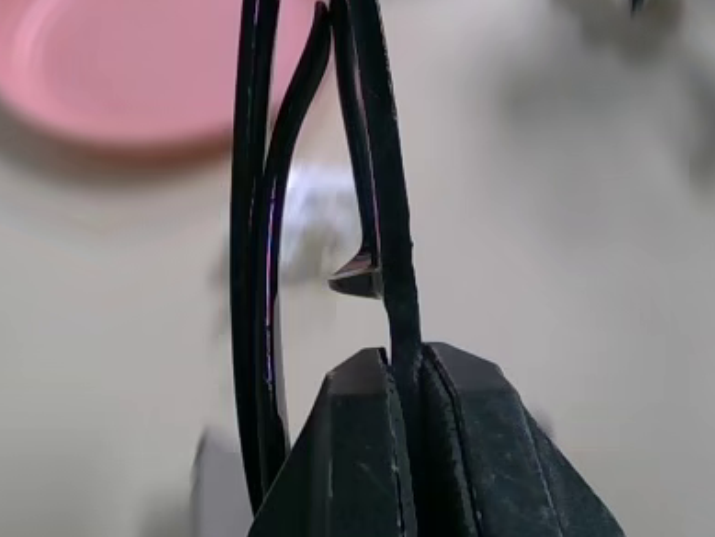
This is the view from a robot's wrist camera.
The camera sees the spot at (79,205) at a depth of 12 inches.
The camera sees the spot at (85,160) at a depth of 13 inches.
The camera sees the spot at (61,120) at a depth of 13 inches.
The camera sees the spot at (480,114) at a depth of 13 inches.
